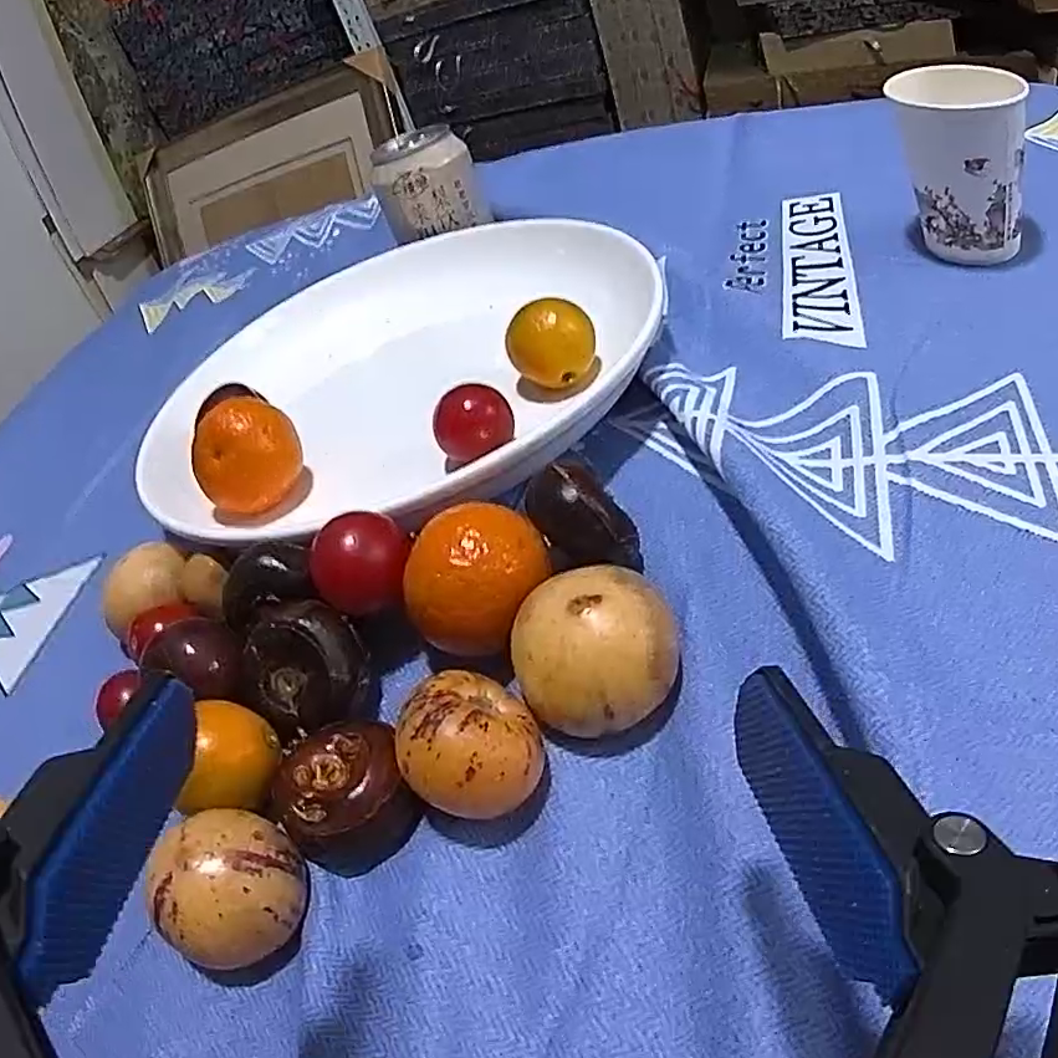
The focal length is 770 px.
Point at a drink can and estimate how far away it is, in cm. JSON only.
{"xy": [423, 187], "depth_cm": 43.7}
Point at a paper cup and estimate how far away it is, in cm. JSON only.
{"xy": [959, 162], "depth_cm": 26.6}
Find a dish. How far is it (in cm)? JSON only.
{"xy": [340, 346], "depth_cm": 43.0}
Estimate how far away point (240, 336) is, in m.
0.43
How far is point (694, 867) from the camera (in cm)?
15.5
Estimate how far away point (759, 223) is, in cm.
39.6
